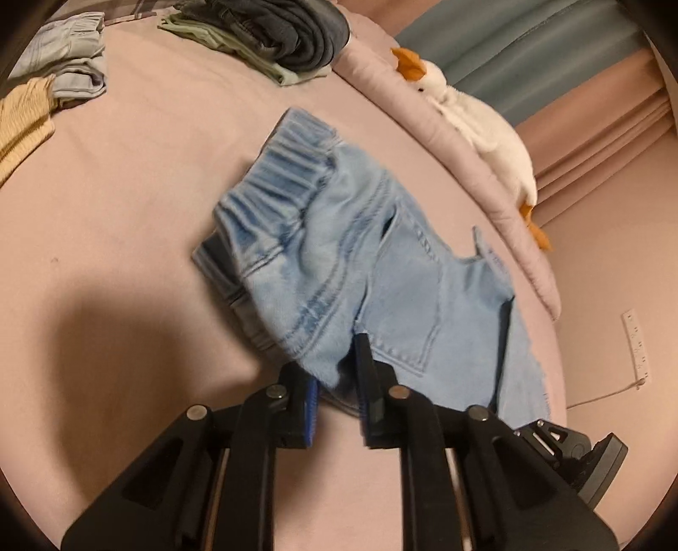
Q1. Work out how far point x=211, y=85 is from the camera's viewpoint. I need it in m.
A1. Depth: 0.173m.

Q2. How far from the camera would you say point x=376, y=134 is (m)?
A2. Around 0.353m.

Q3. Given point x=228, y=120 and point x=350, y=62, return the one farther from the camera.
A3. I'd go with point x=350, y=62.

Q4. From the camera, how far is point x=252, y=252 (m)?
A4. 0.094m, roughly.

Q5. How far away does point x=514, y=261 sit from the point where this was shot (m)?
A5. About 0.638m from the camera.

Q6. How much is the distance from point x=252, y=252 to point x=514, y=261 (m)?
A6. About 0.767m, straight-line.

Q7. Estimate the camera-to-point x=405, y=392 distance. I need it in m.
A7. Roughly 0.075m from the viewpoint.

